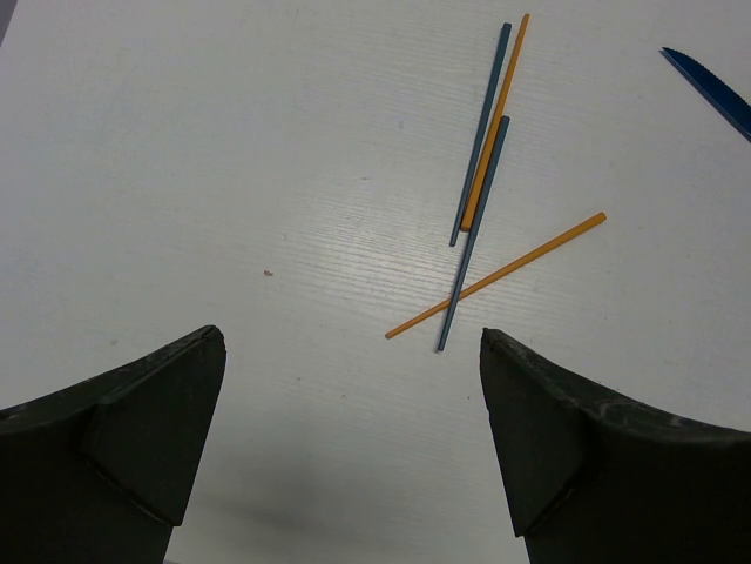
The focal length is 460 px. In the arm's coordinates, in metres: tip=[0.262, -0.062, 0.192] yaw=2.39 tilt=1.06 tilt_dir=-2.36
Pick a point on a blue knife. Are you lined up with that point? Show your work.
Blue knife: at (712, 88)
Where the gripper would land if lowered vertically: (345, 355)
Error right in the picture ≈ 0.288 m
Error up in the picture ≈ 0.209 m
Picture right, in the arm's axes = (cos(yaw), sin(yaw)) = (cos(2.39), sin(2.39)) = (-0.731, 0.683)
Picture up, in the arm's axes = (-sin(yaw), cos(yaw)) = (-0.683, -0.731)
Move = error right × picture right + error up × picture up = 0.288 × (-0.731, 0.683) + 0.209 × (-0.683, -0.731) = (-0.353, 0.044) m
Target = tip + move = (0.262, -0.062) + (-0.353, 0.044) = (-0.091, -0.018) m
Length of the move = √((-0.353)² + 0.044²) = 0.356 m
Lined up (within 0.02 m)? 0.356 ≥ 0.02, so no
